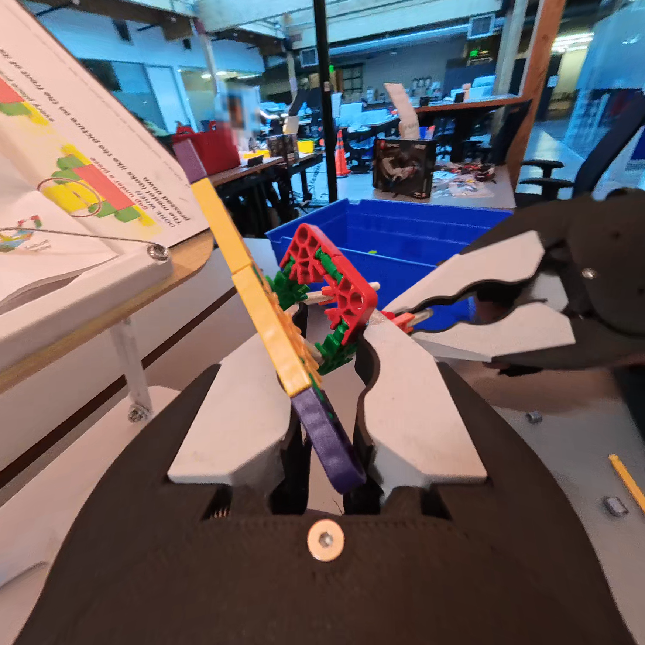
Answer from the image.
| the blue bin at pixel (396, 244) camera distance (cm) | 53.7 |
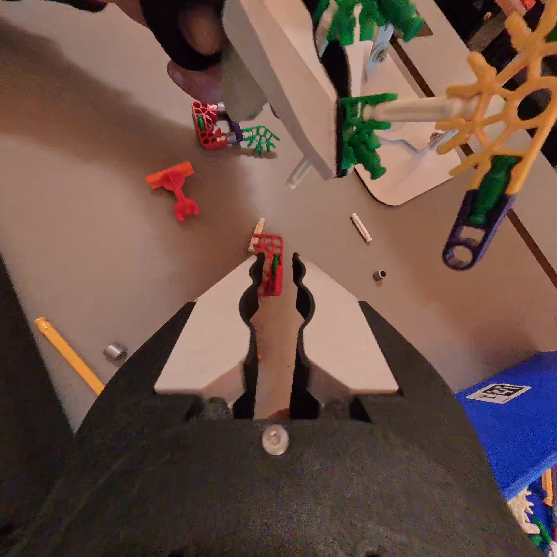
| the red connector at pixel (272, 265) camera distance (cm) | 18.3 |
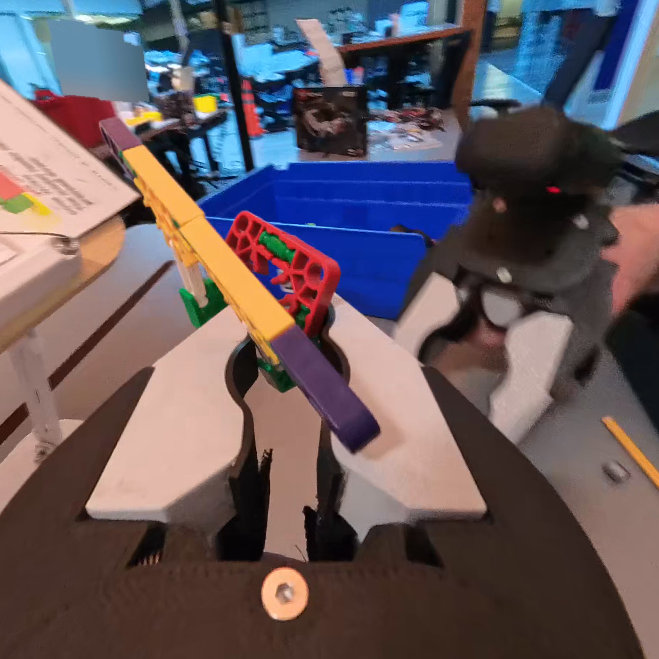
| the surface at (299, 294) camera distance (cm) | 11.1 |
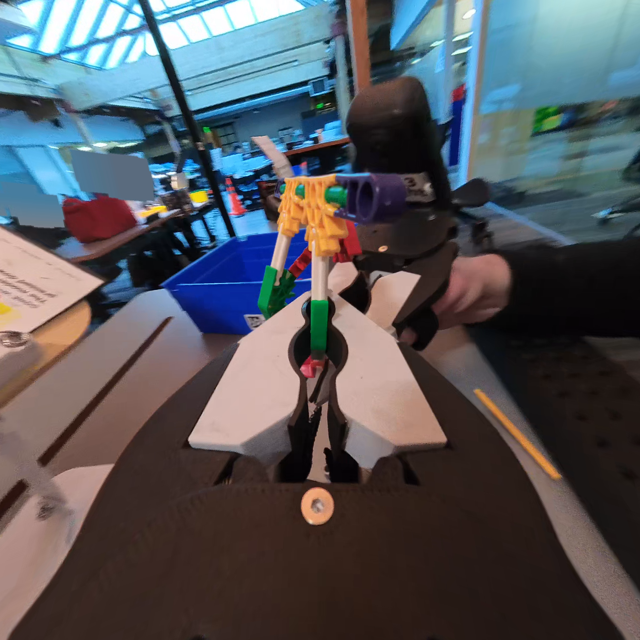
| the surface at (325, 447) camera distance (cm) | 25.4 |
